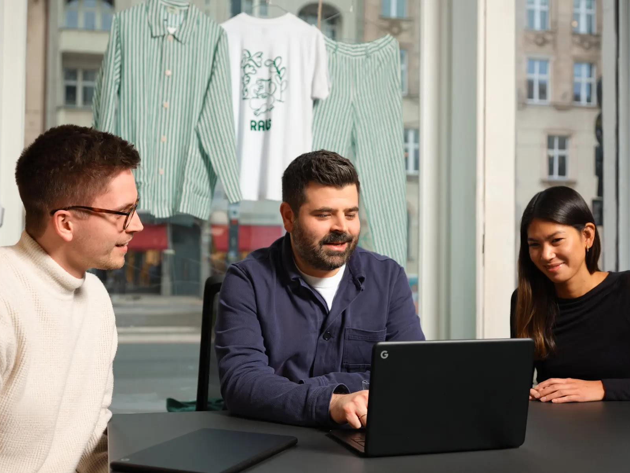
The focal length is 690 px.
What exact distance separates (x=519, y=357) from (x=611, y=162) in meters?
2.52

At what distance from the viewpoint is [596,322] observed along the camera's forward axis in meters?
1.90

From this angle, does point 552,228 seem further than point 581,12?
No

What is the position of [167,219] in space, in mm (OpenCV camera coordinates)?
(-651, -77, 3022)

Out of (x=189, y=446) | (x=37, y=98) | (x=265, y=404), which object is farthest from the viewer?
(x=37, y=98)

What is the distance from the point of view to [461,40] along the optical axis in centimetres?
312

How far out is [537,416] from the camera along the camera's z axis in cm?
138

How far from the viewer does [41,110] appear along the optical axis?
2.90 metres

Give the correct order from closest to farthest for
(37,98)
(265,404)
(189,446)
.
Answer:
(189,446) < (265,404) < (37,98)

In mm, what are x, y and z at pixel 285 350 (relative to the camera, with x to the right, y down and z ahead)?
(-71, 269, 1629)

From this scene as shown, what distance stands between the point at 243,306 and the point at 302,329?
153mm

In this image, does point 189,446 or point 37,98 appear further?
point 37,98

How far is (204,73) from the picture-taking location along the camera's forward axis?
291cm

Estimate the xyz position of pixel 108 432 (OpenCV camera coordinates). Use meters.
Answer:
(-0.37, 0.35, 1.22)

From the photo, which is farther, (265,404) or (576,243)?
(576,243)

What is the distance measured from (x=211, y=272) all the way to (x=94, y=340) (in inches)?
68.7

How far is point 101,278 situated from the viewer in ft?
9.79

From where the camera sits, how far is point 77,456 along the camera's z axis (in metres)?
1.26

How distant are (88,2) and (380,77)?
131 centimetres

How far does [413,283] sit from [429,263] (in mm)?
117

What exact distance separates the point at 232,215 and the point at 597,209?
1.75m

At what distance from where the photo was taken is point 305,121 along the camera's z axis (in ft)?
9.93

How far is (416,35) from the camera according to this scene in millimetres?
3220
